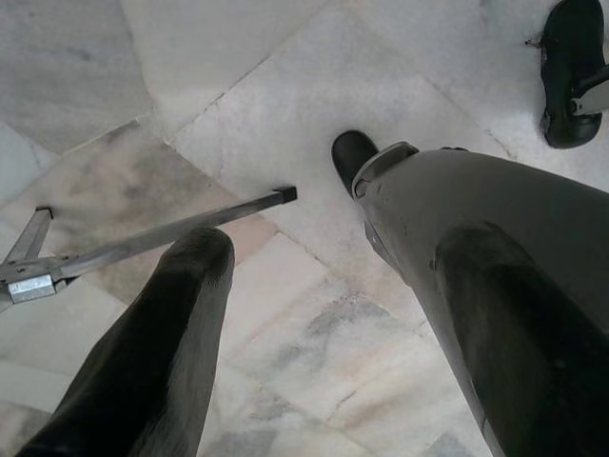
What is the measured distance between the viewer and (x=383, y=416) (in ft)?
2.363

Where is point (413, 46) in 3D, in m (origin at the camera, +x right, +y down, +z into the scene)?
(0.148, -0.249, 0.513)

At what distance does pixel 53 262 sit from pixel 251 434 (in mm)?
572

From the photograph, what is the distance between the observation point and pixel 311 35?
1.691 ft

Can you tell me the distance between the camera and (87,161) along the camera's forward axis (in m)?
0.589

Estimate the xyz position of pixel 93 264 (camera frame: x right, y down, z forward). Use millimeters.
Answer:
(-203, 34, 362)

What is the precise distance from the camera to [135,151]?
0.581m

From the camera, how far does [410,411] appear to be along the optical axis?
71.3cm

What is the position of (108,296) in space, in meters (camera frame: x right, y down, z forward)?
(-0.349, 0.120, 0.668)

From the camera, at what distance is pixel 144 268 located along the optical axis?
64.7 cm

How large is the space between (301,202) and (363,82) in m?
0.197

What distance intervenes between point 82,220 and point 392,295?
53.1 cm

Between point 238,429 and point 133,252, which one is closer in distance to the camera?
point 133,252

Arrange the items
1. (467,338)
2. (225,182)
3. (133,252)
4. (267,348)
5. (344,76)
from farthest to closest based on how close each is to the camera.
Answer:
(267,348) → (225,182) → (344,76) → (133,252) → (467,338)

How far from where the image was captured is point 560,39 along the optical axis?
0.484 meters

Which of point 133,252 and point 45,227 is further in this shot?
point 45,227

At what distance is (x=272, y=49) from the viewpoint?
20.61 inches

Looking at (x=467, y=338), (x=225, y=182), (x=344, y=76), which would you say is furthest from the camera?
(x=225, y=182)

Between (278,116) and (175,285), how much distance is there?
1.688 feet

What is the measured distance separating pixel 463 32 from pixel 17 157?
690 mm

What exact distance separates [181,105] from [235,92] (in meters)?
0.083

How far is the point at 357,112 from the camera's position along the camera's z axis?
546mm
